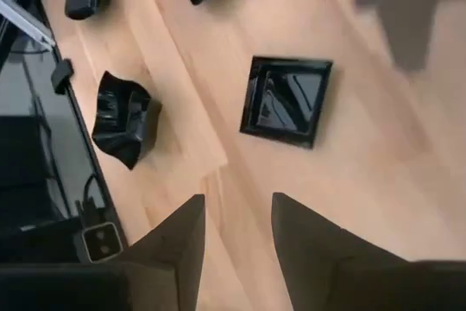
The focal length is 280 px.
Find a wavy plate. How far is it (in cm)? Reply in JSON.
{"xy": [123, 118], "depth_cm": 30.3}
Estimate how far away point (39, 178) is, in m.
2.128
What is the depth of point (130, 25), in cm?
32.5
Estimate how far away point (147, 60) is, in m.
0.315
